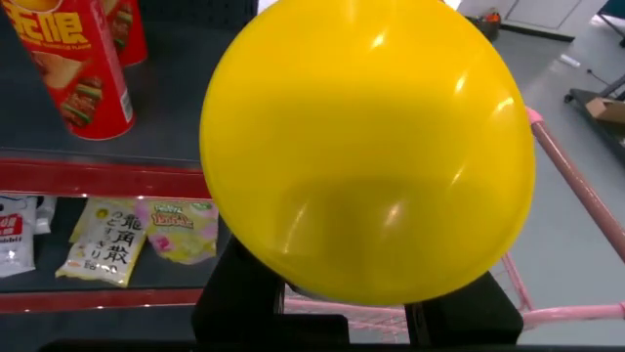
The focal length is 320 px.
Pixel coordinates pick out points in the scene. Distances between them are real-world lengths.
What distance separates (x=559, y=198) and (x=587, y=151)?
2.367ft

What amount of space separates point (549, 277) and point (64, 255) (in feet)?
6.48

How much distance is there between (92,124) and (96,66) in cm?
6.8

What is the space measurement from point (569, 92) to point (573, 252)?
150.2 cm

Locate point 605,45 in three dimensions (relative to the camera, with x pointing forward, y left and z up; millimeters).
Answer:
(3363, -3119, 1395)

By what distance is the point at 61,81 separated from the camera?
27.9 cm

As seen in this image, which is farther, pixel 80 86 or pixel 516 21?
pixel 516 21

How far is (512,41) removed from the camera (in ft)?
9.95

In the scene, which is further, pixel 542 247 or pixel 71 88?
pixel 542 247

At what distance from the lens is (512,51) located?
291.9cm

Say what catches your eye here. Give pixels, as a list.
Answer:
- yellow lid (366,147)

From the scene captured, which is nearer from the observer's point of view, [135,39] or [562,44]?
[135,39]

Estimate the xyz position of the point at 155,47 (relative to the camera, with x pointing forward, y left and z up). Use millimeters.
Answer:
(457, 225, 187)

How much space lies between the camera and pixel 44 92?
36.5 cm

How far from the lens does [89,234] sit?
26.03 inches

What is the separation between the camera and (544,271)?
1604 millimetres

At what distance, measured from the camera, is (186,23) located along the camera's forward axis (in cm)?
50.9

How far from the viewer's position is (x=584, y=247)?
5.721ft
